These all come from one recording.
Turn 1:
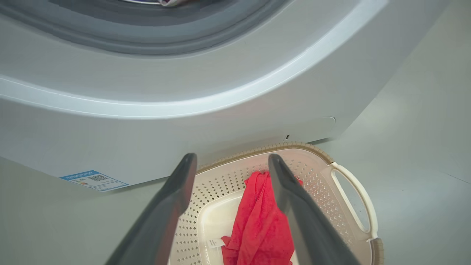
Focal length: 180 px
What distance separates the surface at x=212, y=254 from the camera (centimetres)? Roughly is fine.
33 centimeters or so.
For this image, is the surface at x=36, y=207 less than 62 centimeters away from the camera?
yep
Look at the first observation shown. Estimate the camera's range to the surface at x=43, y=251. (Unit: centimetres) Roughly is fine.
Somewhere near 29 centimeters.
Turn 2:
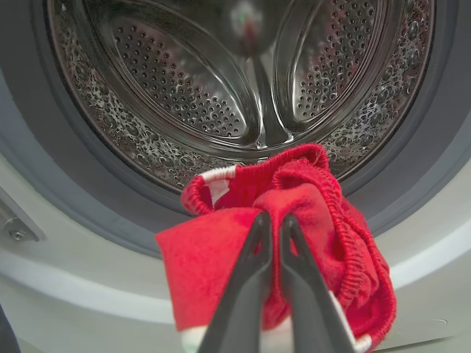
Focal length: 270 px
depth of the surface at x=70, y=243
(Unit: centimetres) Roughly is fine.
Roughly 25 centimeters from the viewpoint.
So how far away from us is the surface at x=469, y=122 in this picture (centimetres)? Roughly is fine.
The surface at x=469, y=122 sits about 17 centimeters away.
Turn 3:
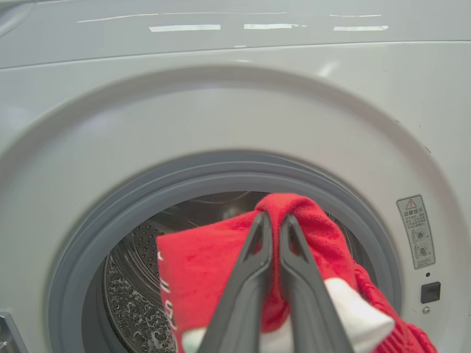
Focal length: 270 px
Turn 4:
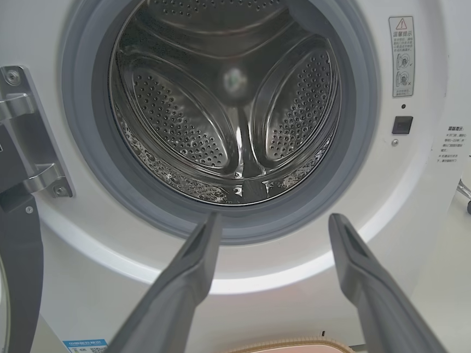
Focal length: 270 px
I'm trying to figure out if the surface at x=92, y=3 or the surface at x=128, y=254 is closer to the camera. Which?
The surface at x=92, y=3, I think.
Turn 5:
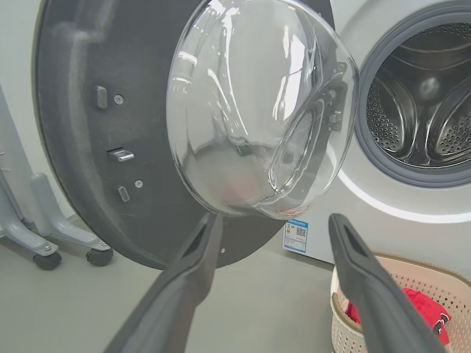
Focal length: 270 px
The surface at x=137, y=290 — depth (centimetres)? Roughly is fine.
Roughly 58 centimeters from the viewpoint.
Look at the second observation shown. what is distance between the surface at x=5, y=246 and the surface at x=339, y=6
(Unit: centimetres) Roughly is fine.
Estimated: 52 centimeters.
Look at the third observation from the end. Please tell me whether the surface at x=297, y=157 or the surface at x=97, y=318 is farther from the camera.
The surface at x=97, y=318, by depth.
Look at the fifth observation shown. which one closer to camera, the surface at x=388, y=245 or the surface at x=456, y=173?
That would be the surface at x=456, y=173.
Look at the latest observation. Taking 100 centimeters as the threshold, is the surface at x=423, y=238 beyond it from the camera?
nope
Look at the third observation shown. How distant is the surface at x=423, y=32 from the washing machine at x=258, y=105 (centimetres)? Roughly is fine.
Estimated: 15 centimeters.
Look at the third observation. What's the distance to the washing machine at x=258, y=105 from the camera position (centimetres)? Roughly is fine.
Somewhere near 22 centimeters.
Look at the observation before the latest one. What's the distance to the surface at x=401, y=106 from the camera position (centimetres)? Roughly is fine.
Close to 29 centimeters.
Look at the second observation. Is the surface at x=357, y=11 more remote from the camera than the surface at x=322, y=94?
nope
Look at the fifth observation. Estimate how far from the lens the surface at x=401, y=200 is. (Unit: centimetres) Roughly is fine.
The surface at x=401, y=200 sits about 55 centimeters away.
